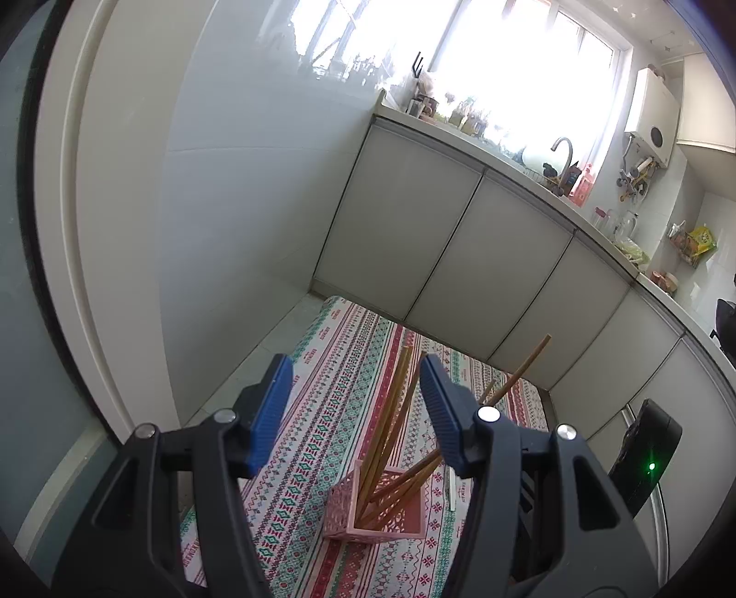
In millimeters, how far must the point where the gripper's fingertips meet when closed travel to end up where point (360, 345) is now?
378

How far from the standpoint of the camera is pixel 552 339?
2.914 feet

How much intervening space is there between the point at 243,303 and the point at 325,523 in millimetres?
442

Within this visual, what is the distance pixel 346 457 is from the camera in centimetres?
31.4

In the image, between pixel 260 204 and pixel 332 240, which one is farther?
pixel 332 240

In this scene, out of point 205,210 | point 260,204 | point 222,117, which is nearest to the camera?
point 222,117

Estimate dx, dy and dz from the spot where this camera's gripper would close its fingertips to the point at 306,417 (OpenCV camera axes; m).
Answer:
(-0.065, 0.131, 0.213)

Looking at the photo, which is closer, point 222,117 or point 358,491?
point 358,491

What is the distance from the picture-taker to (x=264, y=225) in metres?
0.486

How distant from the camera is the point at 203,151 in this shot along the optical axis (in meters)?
0.251

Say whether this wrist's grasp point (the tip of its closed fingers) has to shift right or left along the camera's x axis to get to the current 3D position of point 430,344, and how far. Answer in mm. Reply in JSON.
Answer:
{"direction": "right", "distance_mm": 159}

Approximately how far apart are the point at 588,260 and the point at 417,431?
85.0 centimetres

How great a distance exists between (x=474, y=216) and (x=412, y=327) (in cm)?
44.6

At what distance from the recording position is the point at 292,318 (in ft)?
2.981

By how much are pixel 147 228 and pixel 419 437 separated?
1.412 feet

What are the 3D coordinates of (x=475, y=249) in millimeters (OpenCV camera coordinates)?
(376, -135, 835)

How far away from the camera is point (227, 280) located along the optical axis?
0.446 meters

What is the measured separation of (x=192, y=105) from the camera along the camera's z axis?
7.71 inches

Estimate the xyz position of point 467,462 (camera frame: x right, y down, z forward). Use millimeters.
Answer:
(30, 46, 61)

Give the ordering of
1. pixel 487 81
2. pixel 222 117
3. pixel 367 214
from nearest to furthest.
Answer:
pixel 222 117, pixel 367 214, pixel 487 81

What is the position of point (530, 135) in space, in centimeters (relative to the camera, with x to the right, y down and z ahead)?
(86.1, -77.2, 104.7)

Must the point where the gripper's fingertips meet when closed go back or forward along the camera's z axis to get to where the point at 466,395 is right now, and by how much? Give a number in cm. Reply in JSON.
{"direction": "back", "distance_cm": 4.6}

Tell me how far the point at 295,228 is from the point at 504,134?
1.139 meters

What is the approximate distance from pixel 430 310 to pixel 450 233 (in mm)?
278

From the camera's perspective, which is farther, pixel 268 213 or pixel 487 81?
pixel 487 81

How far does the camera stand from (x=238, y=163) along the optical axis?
0.322 metres

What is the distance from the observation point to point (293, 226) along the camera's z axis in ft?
2.031
